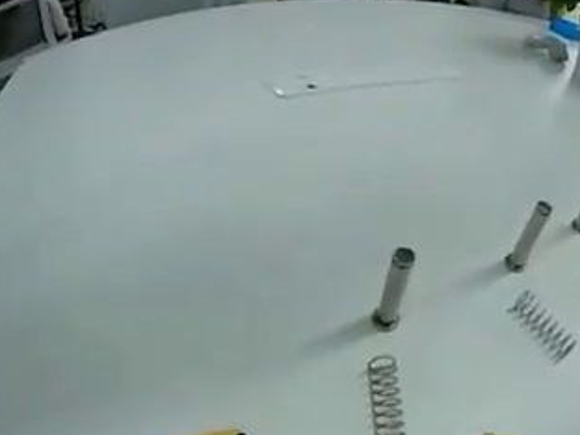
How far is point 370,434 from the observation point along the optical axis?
0.567 feet

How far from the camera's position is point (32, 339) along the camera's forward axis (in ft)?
0.715

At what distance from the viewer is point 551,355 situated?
0.195 m

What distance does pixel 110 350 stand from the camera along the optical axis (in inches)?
8.42

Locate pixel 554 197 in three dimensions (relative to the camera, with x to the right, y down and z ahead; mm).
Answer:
(253, -25, 318)

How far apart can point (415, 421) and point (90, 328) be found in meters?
0.205

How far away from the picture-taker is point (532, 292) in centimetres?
23.4

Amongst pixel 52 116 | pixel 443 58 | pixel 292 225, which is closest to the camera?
pixel 292 225

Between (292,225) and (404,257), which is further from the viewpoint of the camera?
(292,225)

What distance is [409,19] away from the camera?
834mm

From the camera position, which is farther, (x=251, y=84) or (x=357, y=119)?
(x=251, y=84)

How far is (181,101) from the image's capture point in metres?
0.461

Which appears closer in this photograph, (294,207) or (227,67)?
(294,207)

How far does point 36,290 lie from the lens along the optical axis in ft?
0.814

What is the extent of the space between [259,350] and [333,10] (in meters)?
0.885

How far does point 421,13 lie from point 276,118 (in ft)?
2.463

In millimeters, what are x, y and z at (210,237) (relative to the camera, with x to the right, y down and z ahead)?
(-58, 13, 282)

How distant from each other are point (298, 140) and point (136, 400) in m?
0.275

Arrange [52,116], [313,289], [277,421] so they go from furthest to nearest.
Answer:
[52,116] > [313,289] > [277,421]

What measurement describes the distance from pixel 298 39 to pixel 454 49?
300mm

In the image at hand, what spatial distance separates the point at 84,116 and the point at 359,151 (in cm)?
35.8

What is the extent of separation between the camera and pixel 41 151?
0.399 m

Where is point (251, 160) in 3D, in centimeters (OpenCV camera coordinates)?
(-3.5, -5.1, 35.4)
